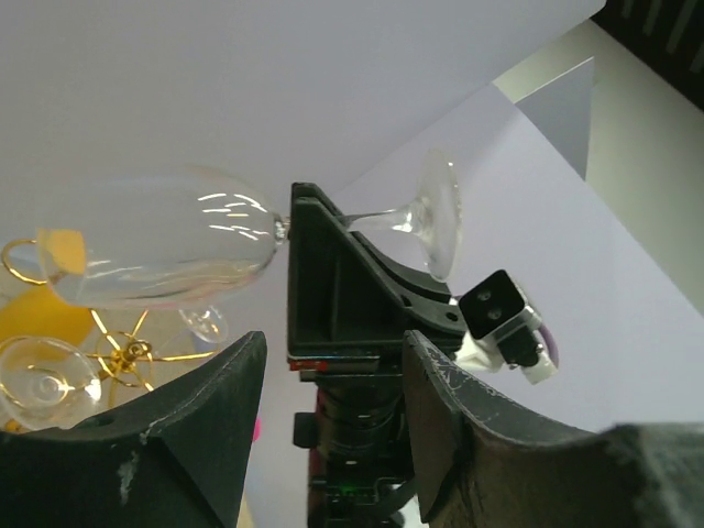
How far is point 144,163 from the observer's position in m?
0.724

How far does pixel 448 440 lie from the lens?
78 mm

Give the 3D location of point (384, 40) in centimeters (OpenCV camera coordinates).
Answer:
(4.7, -39.8, 74.3)

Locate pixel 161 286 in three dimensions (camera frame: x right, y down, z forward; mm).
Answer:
(-94, 9, 203)

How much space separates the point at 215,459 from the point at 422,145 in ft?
3.187

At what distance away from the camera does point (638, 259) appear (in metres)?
0.796

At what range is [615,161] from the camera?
213.0 cm

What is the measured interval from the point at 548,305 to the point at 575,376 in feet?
0.457

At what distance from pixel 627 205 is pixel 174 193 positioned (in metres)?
2.323

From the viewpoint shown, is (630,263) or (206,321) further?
(630,263)

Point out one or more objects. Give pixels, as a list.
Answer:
- clear stemmed wine glass (165,248)

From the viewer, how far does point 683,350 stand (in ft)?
2.436

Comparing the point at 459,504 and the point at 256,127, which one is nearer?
the point at 459,504

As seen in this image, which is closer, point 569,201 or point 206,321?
point 206,321

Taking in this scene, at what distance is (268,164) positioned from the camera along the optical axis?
86.1cm

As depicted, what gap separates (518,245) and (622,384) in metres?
0.312

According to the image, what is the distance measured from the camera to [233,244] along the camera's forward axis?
201 mm

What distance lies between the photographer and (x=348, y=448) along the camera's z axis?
0.943 ft
